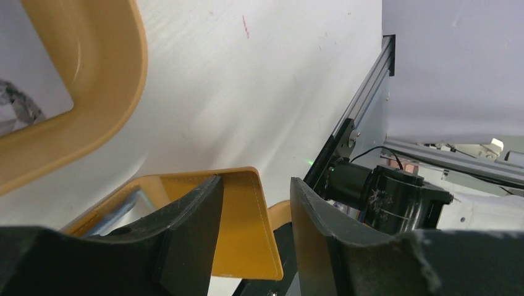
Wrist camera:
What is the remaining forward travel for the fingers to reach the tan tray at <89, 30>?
31 mm
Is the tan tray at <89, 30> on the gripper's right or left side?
left
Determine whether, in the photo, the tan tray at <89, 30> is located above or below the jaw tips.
above
